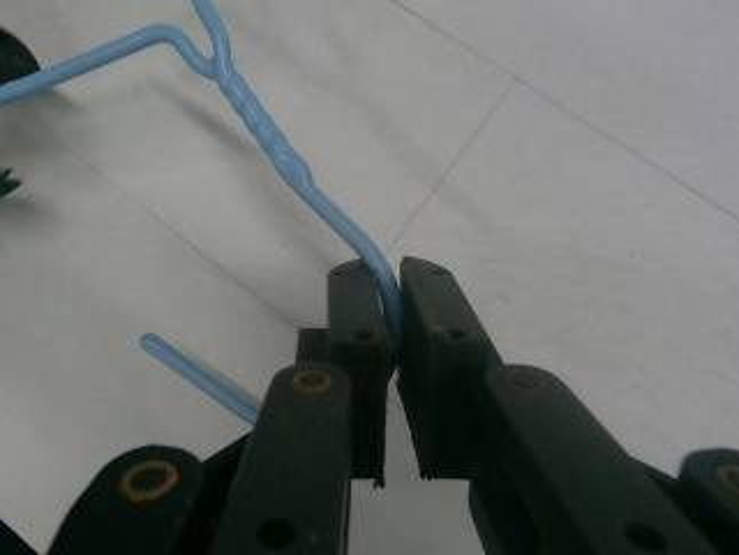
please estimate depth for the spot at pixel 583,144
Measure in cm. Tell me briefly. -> The depth is 13.9 cm.
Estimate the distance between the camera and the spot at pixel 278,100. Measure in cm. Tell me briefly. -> Maybe 14.7 cm.
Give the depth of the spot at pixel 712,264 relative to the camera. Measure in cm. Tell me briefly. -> Somewhere near 13.5 cm.
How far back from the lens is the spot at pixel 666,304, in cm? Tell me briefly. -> Its depth is about 13.6 cm.
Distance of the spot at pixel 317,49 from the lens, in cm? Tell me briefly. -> Depth: 14.6 cm.
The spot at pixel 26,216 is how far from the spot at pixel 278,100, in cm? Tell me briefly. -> The distance is about 9.0 cm.
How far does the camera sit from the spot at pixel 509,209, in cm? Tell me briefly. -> 14.0 cm, roughly.
